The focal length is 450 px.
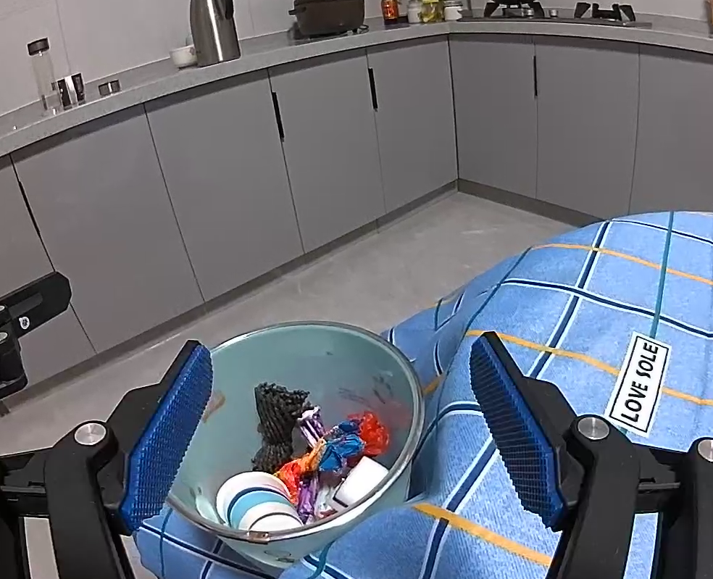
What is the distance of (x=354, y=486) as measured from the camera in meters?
0.362

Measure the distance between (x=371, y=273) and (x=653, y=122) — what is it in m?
1.102

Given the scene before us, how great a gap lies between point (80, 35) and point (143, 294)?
1.003 metres

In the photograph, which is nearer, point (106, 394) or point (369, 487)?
point (369, 487)

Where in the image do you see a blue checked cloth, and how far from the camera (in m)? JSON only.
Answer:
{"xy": [704, 332], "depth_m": 0.300}

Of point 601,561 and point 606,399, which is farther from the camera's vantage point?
point 606,399

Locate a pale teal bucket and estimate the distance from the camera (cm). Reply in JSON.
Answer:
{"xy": [401, 391], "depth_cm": 37.4}

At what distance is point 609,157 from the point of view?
1.332 meters

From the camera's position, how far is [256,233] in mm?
1409

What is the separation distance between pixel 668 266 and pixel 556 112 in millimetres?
1270

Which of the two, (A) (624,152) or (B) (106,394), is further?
(A) (624,152)

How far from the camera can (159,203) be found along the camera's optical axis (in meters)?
1.154

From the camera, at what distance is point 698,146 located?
3.428 feet

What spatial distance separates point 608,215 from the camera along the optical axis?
4.762ft

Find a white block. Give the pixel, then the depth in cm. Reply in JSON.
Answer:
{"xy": [359, 477], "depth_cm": 36.9}

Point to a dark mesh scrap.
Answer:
[277, 419]

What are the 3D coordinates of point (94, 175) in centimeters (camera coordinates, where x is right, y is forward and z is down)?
(-68.5, 99.9, -27.9)

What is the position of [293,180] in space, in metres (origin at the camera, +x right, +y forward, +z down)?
(-0.204, 1.416, -0.351)

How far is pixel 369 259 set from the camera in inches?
64.18

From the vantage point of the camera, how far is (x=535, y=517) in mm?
212

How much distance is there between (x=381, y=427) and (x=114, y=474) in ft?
1.192
